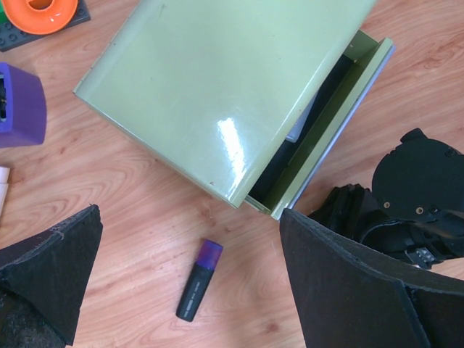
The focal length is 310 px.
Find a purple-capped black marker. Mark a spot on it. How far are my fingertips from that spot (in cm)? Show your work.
Where the fingertips would meet: pixel (189, 213), depth ≈ 14.9 cm
Purple-capped black marker: pixel (205, 264), depth ≈ 39.5 cm
Forward = object depth - fingertip depth = 39.5 - 14.9 = 24.6 cm
Right of the fingertips ≈ 1.8 cm
Down from the fingertips ≈ 9.3 cm
Total distance = √(forward² + right² + down²) = √(24.6² + 1.8² + 9.3²) = 26.4 cm
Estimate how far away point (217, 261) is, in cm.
40.3
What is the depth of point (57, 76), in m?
0.420
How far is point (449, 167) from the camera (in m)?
0.187
